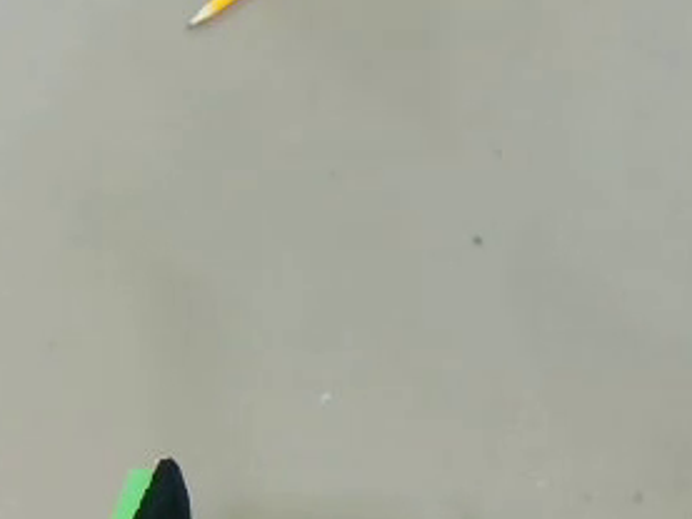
**Looking at this photo, what's the depth of the spot at pixel [543, 405], in cm?**
43.6 centimeters

**The spot at pixel [465, 195] is less than 20 centimeters from camera, true? Write 1 for yes and 0 for no.**
0

**Find the depth of the spot at pixel [48, 430]. I need it in cm.**
42.1 centimeters

